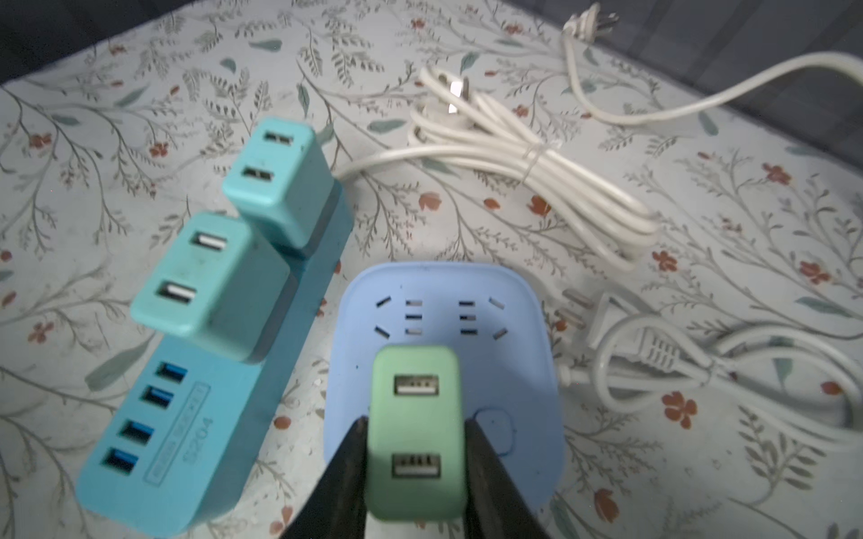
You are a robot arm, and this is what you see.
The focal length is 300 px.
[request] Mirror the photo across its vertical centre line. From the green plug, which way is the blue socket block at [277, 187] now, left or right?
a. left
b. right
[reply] b
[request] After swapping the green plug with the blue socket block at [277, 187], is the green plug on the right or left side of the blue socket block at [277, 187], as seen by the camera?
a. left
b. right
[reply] a
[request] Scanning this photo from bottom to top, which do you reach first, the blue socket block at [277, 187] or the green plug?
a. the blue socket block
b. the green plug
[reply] b
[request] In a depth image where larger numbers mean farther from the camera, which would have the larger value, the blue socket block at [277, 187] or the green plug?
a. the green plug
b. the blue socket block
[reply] b
